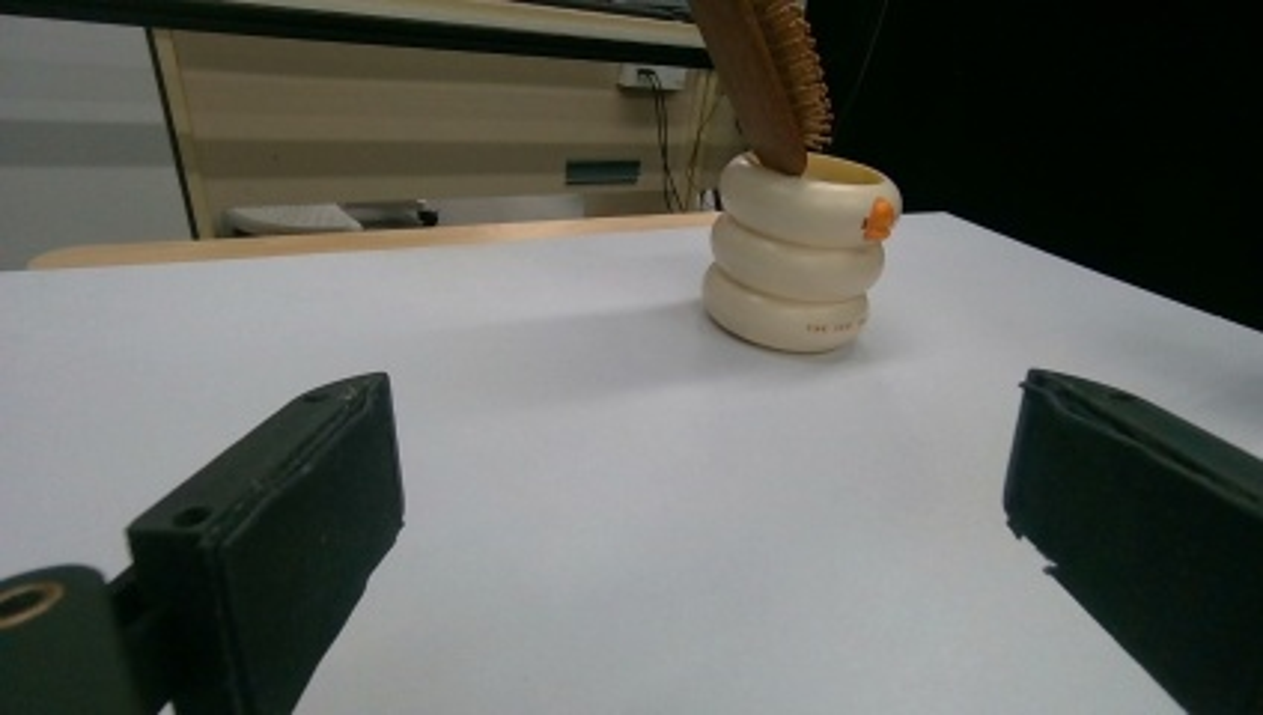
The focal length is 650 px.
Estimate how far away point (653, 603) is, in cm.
21.1
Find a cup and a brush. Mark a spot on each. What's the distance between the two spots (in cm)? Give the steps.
Cup: pixel (796, 251), depth: about 34.7 cm
Brush: pixel (772, 72), depth: about 30.2 cm
Offset across the image: about 8.0 cm
Depth offset = 34.7 - 30.2 = 4.5 cm
Straight-line distance = sqrt(offset across the image^2 + depth offset^2) = sqrt(8.0^2 + 4.5^2) = 9.2 cm
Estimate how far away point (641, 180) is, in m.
1.74
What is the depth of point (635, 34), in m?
1.50
